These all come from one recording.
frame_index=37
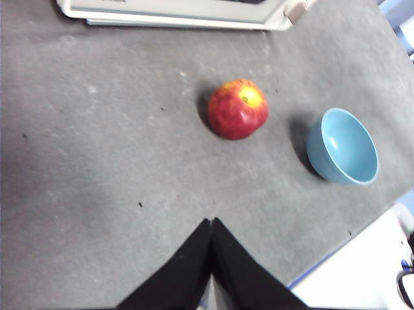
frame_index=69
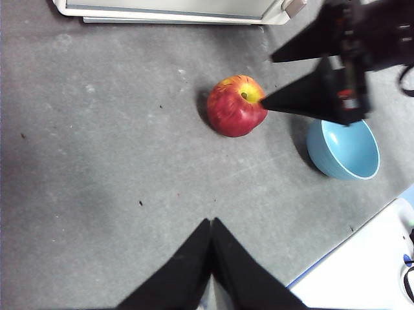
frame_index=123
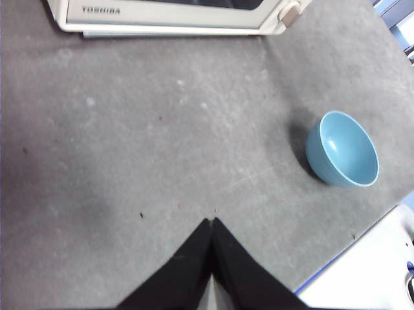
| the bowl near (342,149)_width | 11.7 cm. |
